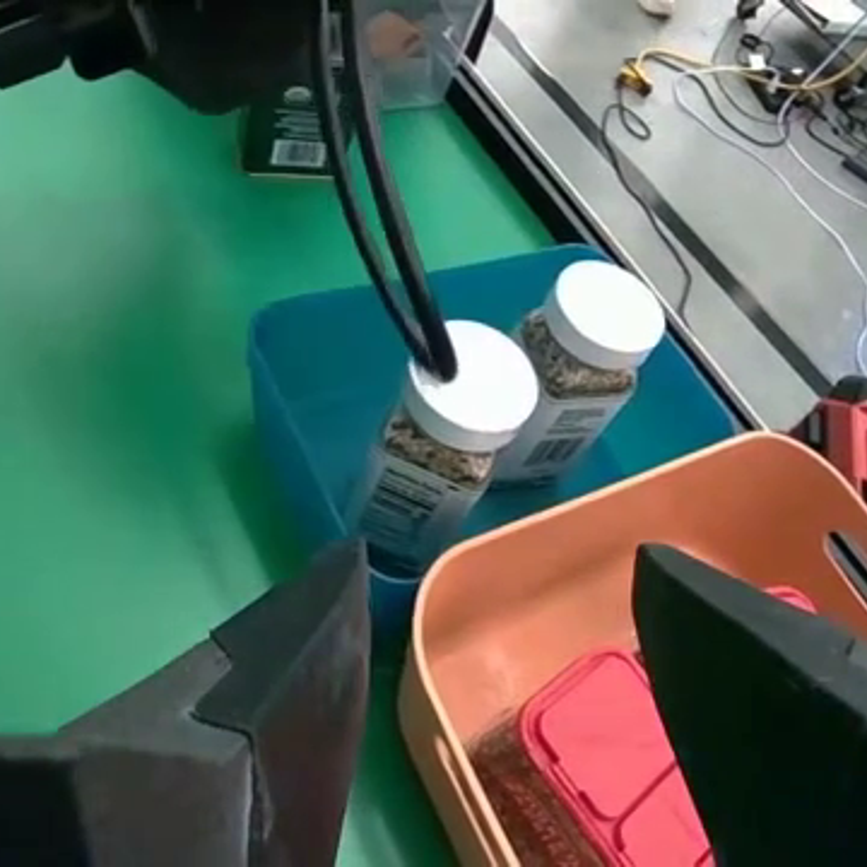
Best lateral move for the gripper to line up with the orange bin at pixel (747,504): right.
The blue bin at pixel (323,348), when compared with the orange bin at pixel (747,504) in the photo, sits on the left.
Considering only the image's vertical axis, the way the orange bin at pixel (747,504) lies from the blue bin at pixel (323,348) is down.
